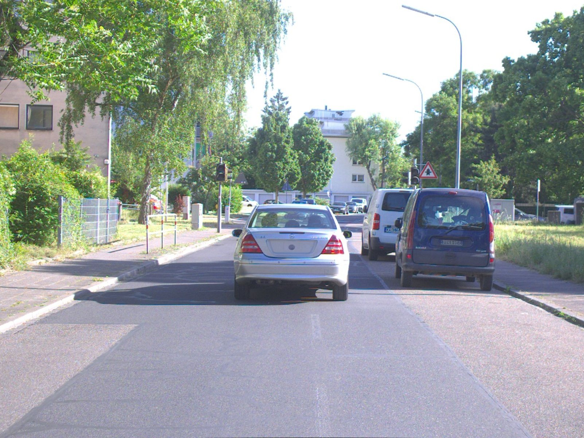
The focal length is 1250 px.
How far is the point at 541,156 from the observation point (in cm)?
6590

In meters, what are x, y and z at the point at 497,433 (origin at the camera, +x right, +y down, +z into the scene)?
(1.37, 1.42, 8.31)

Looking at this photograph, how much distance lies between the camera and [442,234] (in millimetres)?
21514

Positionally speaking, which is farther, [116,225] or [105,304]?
[116,225]

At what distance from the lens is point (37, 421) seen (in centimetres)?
836

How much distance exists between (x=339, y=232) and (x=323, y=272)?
23.7 inches

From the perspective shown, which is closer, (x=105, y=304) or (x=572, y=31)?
(x=105, y=304)

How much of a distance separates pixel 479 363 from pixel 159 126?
3925cm

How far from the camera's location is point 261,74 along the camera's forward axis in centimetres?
5399

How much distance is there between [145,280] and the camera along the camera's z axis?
22424 mm

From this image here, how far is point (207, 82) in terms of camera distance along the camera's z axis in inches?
1912

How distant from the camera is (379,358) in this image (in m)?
12.1

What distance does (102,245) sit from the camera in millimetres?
31754

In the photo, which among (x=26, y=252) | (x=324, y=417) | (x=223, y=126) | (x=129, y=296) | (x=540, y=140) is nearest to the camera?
(x=324, y=417)

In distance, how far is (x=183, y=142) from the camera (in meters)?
51.1

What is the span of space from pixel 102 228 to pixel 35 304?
15640 millimetres

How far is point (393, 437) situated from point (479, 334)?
658 cm

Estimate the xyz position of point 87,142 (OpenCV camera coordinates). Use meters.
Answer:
(-9.80, -3.62, 59.87)

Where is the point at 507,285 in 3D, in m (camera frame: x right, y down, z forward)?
(4.03, 1.23, 23.34)

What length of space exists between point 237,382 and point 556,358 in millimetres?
3760

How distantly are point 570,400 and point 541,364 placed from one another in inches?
74.9

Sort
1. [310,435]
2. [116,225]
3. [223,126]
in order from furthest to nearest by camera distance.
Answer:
[223,126] > [116,225] > [310,435]

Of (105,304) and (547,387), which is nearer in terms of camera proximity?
(547,387)
